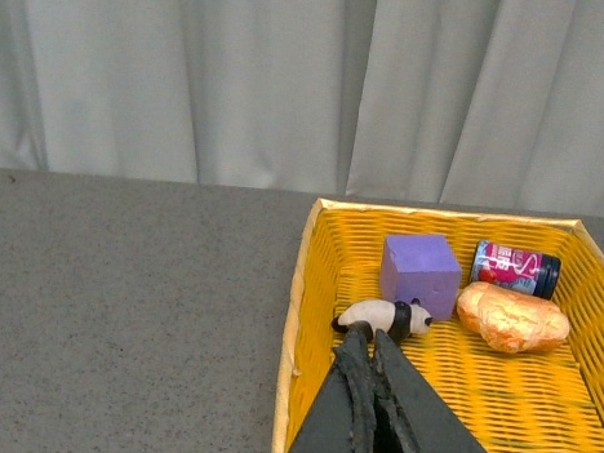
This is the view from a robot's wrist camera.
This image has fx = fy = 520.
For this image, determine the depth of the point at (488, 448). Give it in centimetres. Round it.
Around 37 cm.
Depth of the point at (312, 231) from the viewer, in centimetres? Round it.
Around 50 cm.
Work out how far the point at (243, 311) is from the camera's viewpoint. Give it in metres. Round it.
Around 0.49 m.
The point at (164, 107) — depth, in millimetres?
Around 637 mm.
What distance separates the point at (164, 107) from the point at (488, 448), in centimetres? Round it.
Around 51 cm.
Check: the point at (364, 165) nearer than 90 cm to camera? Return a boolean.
True
